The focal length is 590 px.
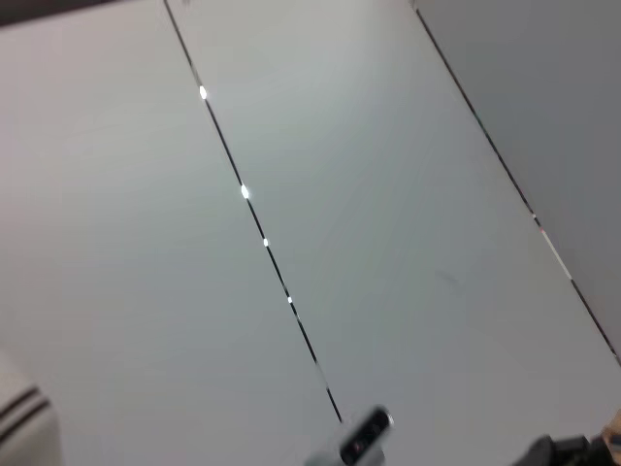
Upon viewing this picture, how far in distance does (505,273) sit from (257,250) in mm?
370

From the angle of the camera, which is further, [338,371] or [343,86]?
[343,86]

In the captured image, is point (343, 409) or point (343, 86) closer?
point (343, 409)

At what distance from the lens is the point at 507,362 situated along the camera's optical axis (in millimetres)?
839

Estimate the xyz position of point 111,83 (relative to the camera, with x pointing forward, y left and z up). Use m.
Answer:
(0.902, 0.314, 0.230)

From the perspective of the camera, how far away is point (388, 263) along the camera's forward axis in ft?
2.910

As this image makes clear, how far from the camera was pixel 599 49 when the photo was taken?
0.718m

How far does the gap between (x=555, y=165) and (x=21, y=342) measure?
77.2cm

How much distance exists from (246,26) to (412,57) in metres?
0.286

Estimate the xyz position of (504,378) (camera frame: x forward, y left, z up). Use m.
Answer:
(0.833, -0.263, -0.202)

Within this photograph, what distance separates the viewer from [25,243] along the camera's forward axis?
83.0 cm

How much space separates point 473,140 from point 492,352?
13.32 inches

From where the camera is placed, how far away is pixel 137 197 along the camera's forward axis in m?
0.861

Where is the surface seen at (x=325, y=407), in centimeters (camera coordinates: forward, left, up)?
(81.6, -1.2, -23.9)

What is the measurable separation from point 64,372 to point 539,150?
0.729 m

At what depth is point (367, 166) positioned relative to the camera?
36.86 inches

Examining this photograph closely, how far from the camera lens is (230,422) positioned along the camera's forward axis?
0.801 metres

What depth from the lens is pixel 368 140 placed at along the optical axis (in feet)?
3.117

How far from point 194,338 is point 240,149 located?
0.310m

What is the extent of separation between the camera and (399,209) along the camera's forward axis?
0.914 m

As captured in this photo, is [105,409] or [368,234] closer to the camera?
[105,409]
